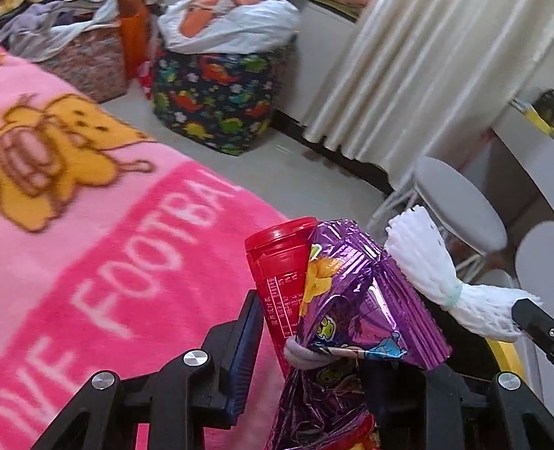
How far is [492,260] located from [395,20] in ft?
2.898

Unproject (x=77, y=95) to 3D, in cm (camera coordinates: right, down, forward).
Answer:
(-26.3, -16.7, 32.1)

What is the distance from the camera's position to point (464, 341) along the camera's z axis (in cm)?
30.4

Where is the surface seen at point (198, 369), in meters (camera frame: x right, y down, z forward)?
(-0.021, 0.038, 0.075)

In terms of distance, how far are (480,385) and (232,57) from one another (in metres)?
1.028

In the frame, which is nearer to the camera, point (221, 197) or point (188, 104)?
point (221, 197)

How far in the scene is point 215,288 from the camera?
0.228 m

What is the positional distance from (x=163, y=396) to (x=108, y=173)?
24.6cm

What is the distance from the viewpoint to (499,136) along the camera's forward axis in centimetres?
95.9

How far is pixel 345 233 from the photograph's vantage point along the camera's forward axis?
95 mm

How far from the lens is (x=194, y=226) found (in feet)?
0.852

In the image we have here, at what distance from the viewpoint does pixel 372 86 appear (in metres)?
1.073

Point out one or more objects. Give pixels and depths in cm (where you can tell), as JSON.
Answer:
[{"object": "crumpled purple foil snack wrapper", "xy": [353, 299], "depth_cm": 8.2}, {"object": "net", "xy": [429, 269]}, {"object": "pink cartoon blanket", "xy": [48, 233], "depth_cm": 19.7}, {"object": "red plastic container", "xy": [275, 269], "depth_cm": 11.1}]

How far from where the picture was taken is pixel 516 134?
2.753 ft

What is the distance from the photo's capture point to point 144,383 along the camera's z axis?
0.075 meters

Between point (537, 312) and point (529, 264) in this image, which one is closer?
point (537, 312)

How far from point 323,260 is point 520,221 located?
152.3 centimetres

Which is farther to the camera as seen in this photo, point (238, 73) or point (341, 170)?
point (341, 170)
